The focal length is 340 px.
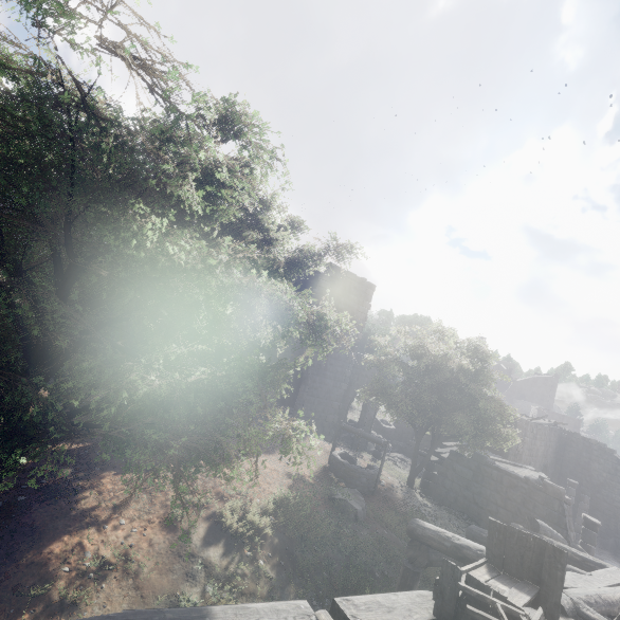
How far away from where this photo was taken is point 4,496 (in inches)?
245

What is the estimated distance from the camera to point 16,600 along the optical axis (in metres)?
4.98

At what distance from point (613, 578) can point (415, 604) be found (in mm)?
6559

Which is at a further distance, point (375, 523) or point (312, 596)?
point (375, 523)

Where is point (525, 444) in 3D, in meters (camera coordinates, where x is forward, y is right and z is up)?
(24.86, 15.38, -9.61)

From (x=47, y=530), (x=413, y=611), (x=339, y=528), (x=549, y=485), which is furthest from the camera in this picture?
(x=549, y=485)

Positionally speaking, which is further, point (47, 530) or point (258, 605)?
point (47, 530)

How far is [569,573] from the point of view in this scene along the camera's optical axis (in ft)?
22.0

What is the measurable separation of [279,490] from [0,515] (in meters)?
5.97

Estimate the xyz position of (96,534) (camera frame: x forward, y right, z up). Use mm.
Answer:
(6376, -3969, -4166)

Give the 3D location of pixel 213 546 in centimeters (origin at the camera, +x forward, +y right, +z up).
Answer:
(717, -202, -489)

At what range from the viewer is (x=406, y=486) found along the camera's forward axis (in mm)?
15666

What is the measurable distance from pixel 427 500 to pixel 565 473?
20.9 m

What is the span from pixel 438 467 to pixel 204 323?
1038 inches

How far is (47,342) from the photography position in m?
3.79

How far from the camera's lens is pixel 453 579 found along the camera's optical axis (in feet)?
13.2

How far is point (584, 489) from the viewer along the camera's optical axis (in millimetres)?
27060

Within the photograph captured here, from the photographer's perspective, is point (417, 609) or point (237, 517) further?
point (237, 517)

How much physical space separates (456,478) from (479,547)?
988 centimetres

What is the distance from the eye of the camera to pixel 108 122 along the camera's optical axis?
2.38m

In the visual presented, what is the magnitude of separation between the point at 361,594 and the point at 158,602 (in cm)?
462

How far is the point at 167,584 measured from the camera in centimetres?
615

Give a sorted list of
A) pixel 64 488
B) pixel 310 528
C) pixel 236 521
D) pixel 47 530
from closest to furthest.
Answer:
pixel 47 530 → pixel 64 488 → pixel 236 521 → pixel 310 528
